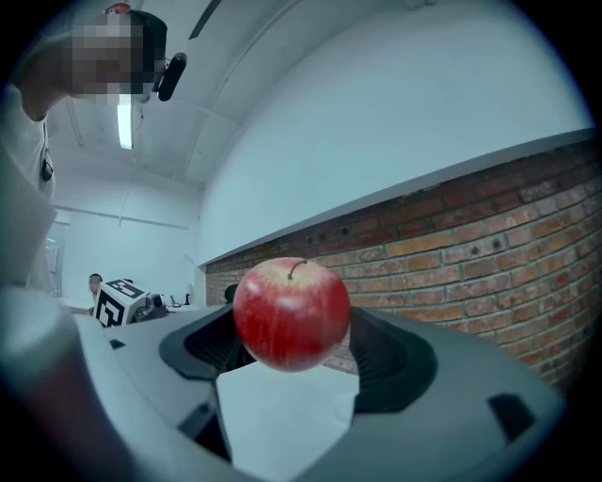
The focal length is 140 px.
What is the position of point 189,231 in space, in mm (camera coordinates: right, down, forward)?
(-2014, -176, 2271)

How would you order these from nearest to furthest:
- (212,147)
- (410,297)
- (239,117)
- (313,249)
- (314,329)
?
(314,329)
(410,297)
(313,249)
(239,117)
(212,147)

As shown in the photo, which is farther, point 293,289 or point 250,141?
point 250,141

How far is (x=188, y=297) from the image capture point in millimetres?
2040

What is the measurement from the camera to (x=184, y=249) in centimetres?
216.9

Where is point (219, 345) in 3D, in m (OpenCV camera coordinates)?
(-0.042, 0.057, 0.061)

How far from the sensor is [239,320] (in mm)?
70

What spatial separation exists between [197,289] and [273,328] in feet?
9.547

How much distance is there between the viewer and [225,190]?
4.573 ft

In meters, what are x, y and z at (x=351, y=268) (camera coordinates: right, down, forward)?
(0.214, 0.113, 0.545)

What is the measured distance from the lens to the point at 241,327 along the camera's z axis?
69 millimetres

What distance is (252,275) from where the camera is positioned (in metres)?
0.080

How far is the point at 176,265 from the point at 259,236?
230.0cm

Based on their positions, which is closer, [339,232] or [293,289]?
[293,289]

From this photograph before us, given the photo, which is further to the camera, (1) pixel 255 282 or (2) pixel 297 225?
(2) pixel 297 225

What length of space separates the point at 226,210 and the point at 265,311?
1.417 meters

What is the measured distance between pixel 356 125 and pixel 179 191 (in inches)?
121.44

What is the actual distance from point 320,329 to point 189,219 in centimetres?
306.2

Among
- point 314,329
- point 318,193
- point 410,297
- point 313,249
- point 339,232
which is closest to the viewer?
point 314,329

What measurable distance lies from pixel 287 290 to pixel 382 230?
0.518m

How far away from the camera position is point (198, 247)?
7.004ft

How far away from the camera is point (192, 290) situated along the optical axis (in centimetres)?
211.9

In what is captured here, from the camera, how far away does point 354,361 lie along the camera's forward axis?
46.2 cm
